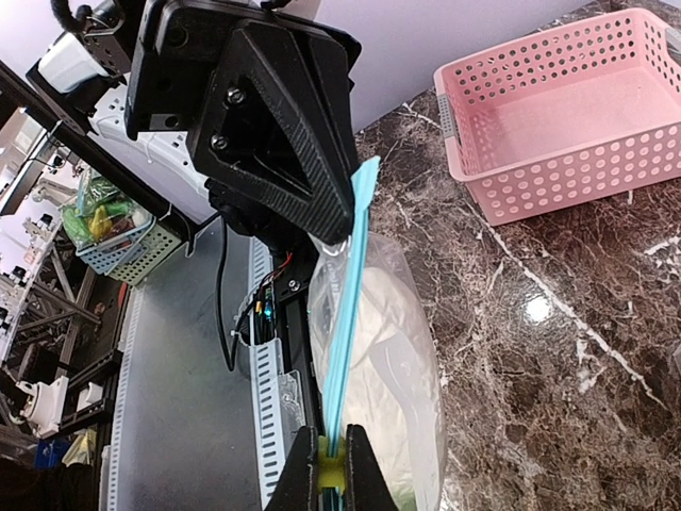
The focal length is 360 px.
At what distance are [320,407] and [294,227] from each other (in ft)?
0.775

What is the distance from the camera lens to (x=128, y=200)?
0.671 meters

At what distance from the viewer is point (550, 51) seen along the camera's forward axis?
0.337 meters

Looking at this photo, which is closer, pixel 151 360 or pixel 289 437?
pixel 289 437

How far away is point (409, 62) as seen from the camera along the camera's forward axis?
1.775 feet

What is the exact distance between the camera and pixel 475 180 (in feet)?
0.920

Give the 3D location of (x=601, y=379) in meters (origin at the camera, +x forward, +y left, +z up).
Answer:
(0.211, -0.204, -0.093)

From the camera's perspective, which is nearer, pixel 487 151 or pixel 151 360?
pixel 487 151

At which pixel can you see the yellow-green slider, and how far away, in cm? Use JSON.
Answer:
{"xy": [331, 466], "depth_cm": 8.3}

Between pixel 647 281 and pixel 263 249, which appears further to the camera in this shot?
pixel 263 249

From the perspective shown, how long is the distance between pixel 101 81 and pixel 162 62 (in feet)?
1.201

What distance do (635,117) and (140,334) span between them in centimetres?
85.6

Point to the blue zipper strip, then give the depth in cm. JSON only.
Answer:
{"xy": [347, 297], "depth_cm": 9.6}

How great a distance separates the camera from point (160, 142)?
381mm

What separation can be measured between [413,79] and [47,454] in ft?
7.967

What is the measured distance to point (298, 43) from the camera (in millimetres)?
121

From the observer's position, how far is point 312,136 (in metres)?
0.105

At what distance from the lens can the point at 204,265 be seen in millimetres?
628

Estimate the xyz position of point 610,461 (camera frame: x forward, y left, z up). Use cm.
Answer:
(17.6, -19.7, -14.5)
